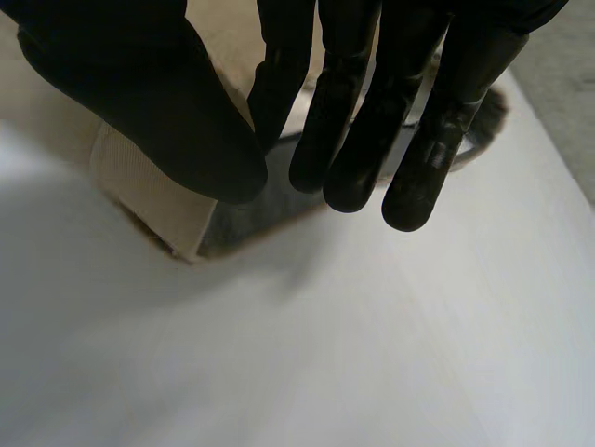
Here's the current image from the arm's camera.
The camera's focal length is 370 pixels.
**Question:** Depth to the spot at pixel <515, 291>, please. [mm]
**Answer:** roughly 301 millimeters

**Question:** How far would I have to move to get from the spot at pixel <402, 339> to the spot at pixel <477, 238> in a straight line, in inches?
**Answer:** roughly 5.5 inches

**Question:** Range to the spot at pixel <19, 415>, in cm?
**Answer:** roughly 10.5 centimeters

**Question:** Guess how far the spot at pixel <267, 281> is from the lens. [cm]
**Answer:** roughly 16.7 centimeters

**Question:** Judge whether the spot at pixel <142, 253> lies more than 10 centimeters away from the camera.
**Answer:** yes

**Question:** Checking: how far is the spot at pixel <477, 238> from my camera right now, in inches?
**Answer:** roughly 11.7 inches

